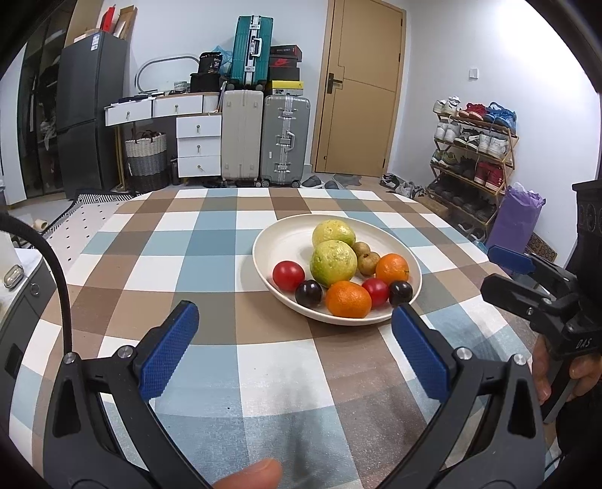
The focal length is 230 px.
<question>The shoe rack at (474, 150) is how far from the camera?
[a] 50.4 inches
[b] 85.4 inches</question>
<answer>a</answer>
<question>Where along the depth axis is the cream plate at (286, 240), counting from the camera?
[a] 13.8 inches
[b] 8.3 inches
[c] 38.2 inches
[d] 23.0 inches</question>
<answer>a</answer>
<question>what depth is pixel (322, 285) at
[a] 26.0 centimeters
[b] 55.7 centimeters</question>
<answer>a</answer>
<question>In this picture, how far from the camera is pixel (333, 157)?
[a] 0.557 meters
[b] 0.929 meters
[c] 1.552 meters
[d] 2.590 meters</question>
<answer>d</answer>
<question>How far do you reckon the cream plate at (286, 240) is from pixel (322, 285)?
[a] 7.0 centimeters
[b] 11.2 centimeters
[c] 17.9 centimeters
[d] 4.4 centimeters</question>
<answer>b</answer>
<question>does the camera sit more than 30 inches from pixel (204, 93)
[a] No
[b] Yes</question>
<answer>b</answer>
